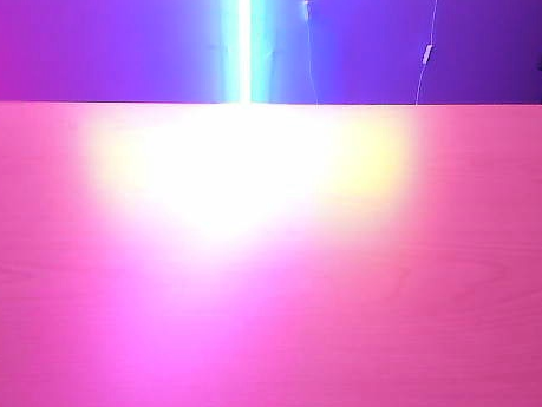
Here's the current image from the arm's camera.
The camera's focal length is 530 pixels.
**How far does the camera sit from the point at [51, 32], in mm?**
1802 millimeters

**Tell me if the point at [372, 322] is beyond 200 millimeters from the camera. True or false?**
True

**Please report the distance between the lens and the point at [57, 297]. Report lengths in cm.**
35.7 centimeters

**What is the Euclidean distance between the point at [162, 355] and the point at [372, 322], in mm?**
130 millimeters

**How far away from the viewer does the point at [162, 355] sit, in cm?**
30.9 centimeters

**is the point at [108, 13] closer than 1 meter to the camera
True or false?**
False

